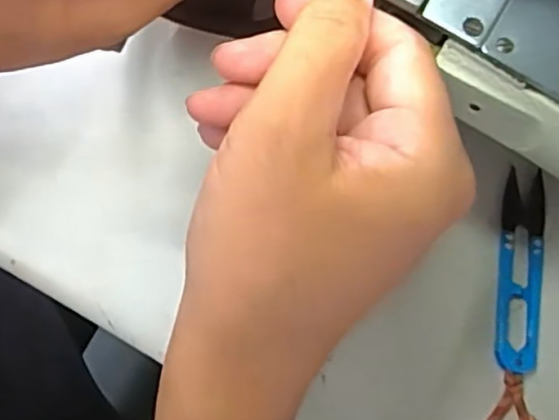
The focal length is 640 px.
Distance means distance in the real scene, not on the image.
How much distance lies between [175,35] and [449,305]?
198 millimetres

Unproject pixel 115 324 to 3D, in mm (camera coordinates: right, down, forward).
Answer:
(-80, 56, 304)

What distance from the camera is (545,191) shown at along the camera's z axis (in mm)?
331

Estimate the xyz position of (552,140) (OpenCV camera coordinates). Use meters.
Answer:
(0.089, -0.023, 0.212)

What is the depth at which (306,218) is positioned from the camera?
0.555 feet

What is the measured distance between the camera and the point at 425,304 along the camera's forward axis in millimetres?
310

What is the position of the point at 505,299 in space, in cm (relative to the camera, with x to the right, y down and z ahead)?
(10.9, 4.3, 31.3)

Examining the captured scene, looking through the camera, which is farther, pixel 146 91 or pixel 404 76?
pixel 146 91

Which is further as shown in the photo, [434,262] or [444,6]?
[434,262]

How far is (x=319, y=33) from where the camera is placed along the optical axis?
18.1cm

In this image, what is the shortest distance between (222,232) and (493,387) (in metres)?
0.185

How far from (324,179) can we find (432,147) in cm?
3.2

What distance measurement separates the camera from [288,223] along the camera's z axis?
6.66 inches

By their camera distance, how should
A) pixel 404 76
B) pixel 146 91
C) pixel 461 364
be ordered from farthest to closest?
pixel 146 91 → pixel 461 364 → pixel 404 76

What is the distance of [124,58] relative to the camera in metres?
0.337

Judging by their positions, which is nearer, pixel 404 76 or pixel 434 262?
pixel 404 76

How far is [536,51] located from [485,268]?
13.8cm

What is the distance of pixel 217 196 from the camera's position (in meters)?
0.177

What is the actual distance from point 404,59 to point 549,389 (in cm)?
19.5

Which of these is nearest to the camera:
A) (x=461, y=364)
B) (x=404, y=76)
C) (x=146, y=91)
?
(x=404, y=76)

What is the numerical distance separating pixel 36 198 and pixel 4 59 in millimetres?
122

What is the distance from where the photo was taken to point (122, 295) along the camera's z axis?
0.308 metres

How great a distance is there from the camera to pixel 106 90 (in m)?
0.334
